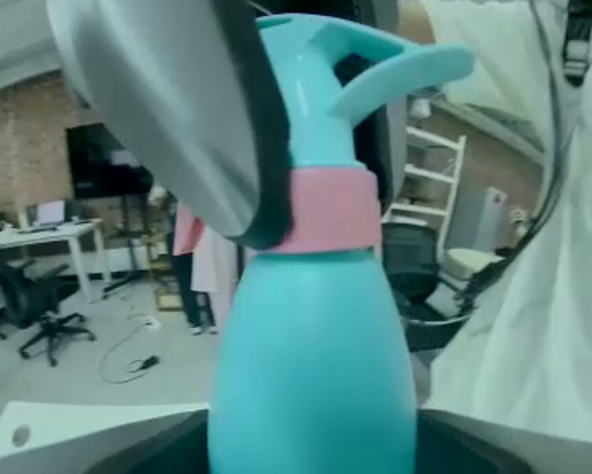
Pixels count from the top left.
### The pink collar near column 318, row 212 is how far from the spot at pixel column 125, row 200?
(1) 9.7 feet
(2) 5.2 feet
(1) 9.7 feet

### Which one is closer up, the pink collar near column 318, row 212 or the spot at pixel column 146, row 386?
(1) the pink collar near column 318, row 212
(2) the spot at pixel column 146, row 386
(1) the pink collar near column 318, row 212

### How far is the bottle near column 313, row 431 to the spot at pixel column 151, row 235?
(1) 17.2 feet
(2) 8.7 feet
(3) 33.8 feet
(2) 8.7 feet

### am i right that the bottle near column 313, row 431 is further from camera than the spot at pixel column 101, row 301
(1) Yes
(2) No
(2) No

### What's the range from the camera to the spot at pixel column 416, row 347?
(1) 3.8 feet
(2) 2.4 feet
(1) 3.8 feet

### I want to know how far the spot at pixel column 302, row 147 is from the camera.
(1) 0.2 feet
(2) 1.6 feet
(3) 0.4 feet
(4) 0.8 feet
(1) 0.2 feet

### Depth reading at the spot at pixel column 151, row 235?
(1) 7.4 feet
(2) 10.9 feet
(1) 7.4 feet

